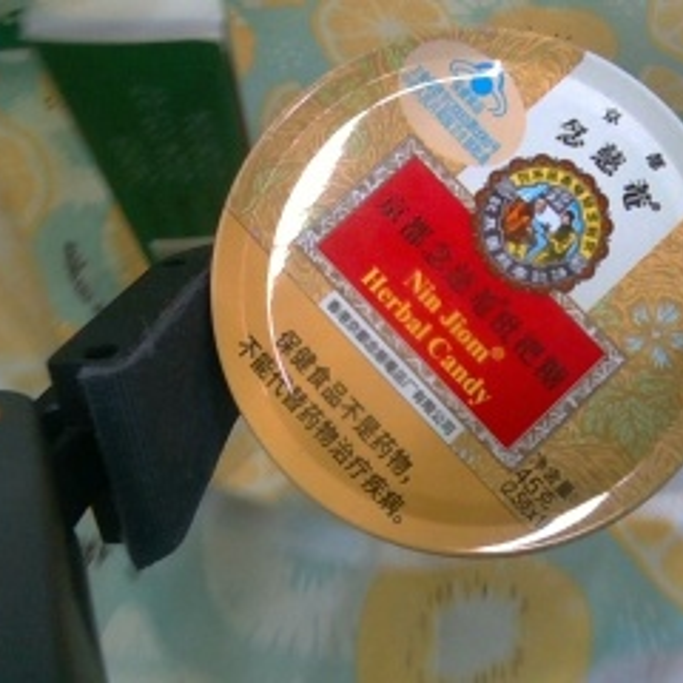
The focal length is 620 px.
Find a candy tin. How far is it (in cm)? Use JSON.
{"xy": [476, 280], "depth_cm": 7.2}
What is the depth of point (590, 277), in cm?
7.2
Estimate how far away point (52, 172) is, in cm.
17.1
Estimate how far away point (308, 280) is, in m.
0.071
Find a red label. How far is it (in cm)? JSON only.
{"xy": [502, 345], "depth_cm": 7.1}
